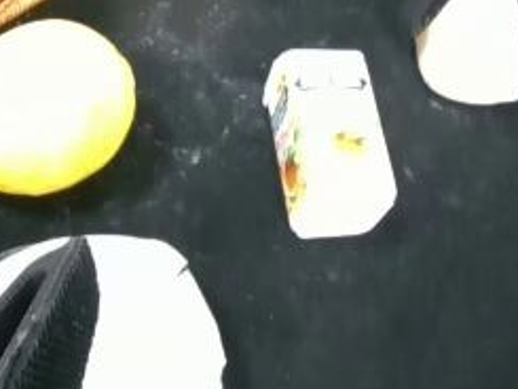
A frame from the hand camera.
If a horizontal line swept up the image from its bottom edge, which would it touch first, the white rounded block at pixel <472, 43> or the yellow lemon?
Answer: the yellow lemon
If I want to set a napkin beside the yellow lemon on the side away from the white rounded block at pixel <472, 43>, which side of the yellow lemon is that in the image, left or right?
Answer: left
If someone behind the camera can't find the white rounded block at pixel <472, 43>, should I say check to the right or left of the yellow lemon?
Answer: right
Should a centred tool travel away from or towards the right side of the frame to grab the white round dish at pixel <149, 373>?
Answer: away from
